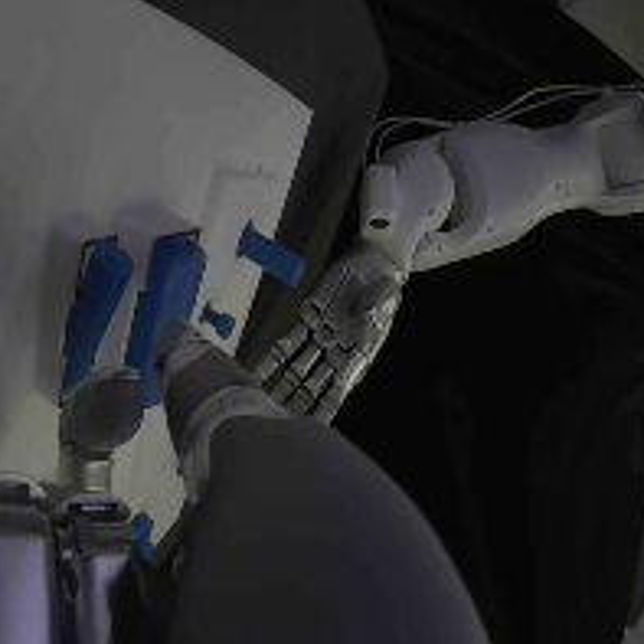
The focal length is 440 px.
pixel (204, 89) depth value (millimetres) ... 191
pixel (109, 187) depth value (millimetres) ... 146
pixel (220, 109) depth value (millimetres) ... 211
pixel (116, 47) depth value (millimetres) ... 127
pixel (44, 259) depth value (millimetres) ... 123
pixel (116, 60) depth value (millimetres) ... 129
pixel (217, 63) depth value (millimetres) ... 194
